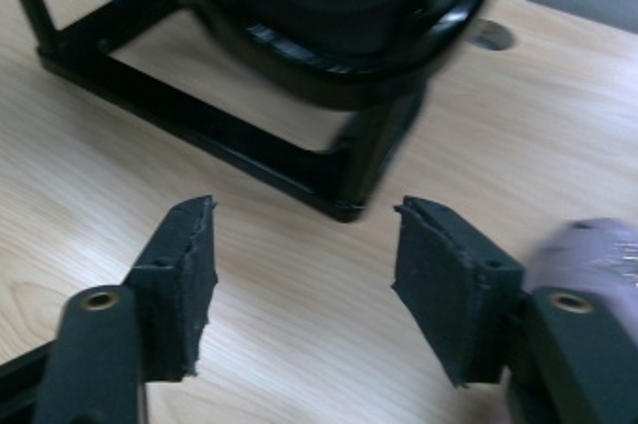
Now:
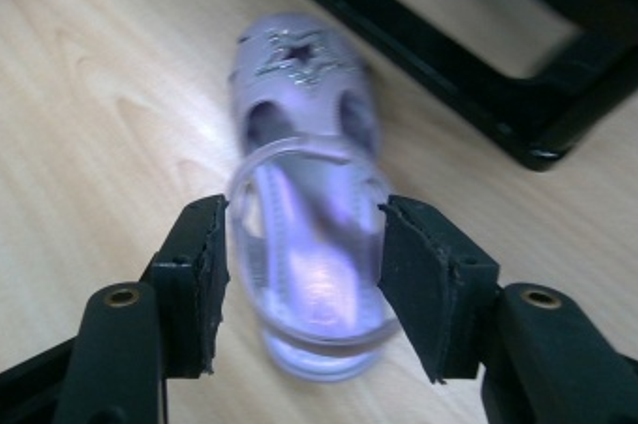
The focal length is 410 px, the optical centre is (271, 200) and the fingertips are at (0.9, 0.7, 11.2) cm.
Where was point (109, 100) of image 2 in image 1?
out of view
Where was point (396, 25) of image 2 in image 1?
[210, 125]
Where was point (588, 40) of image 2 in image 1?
[361, 114]
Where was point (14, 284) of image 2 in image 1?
out of view
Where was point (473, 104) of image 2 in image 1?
[285, 177]
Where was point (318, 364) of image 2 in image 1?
out of view
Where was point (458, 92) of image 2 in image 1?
[273, 171]
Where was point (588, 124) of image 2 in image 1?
[372, 176]
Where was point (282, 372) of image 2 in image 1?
out of view
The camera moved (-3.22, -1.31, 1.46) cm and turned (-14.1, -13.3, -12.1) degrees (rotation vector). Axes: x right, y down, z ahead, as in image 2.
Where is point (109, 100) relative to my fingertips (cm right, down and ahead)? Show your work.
In image 1: out of view, so can't triangulate
Depth ≈ 23.3 cm
Right of the camera = (x - centre x) · depth / focal length = (109 - 271) · 23.3 / 410 = -9.2 cm
Down from the camera = (y - centre y) · depth / focal length = (100 - 200) · 23.3 / 410 = -5.7 cm
Offset = (right, down, depth) - fingertips = (-9.2, -5.7, 23.3) - (0.9, 0.7, 11.2) = (-10.1, -6.4, 12.1) cm
Would closing now pinch that exact spot? no
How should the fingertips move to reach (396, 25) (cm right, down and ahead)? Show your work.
In image 1: (210, 125)
Lens distortion: small
With the camera's turn undone = (210, 125) rotated by (14.1, 13.3, 12.1) degrees = (334, 12)
Disparity in x = 334 - 396 = -62 px
Pixels from centre = 334 - 271 = 63 px
Depth = (focal length · move right - pixels from centre · move ahead) / disparity = (410 · (-3.22) - 63 · 1.46) / (-62) = (-1320.2 - 91.98) / (-62) = -1412.18 / (-62) = 22.8 cm
Right of the camera = (x - centre x) · depth / focal length = (396 - 271) · 22.8 / 410 = 7.0 cm
Down from the camera = (y - centre y) · depth / focal length = (25 - 200) · 22.8 / 410 = -9.7 cm
Offset = (right, down, depth) - fingertips = (7.0, -9.7, 22.8) - (0.9, 0.7, 11.2) = (6.1, -10.4, 11.6) cm
Would closing now pinch that exact spot? no
